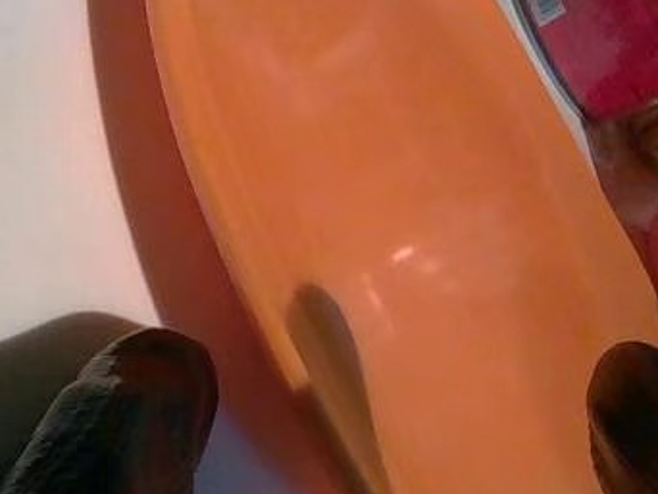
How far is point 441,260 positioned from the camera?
0.637 ft

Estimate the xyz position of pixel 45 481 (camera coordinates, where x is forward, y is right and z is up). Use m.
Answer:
(0.065, -0.024, -0.020)

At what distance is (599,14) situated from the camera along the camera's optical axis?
345 mm

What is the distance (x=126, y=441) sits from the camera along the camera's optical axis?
7.1cm

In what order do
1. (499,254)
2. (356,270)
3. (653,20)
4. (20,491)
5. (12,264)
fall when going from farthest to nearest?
(653,20)
(499,254)
(356,270)
(12,264)
(20,491)

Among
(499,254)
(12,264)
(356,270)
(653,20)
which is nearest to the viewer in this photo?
(12,264)

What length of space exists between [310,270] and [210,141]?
0.042 meters

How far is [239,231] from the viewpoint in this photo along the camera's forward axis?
4.31 inches

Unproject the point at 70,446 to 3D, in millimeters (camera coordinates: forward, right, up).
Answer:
(69, -23, -18)

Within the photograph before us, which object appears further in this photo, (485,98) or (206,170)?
(485,98)

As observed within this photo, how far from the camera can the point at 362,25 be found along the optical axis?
0.204m

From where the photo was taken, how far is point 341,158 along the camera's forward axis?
0.578 ft

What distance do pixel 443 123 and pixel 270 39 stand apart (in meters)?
0.071

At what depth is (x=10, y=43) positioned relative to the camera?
0.112 m

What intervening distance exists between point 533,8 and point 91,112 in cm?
28.5

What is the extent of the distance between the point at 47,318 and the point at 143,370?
0.077ft

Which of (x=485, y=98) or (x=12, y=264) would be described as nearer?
(x=12, y=264)

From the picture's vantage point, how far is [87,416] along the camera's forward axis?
0.073 meters

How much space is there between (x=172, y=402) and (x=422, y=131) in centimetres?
14.3

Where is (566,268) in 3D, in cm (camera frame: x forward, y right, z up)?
(23.9, 7.2, -0.7)

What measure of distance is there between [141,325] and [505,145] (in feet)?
0.518

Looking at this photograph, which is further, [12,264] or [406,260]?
[406,260]

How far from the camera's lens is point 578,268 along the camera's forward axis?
0.789ft
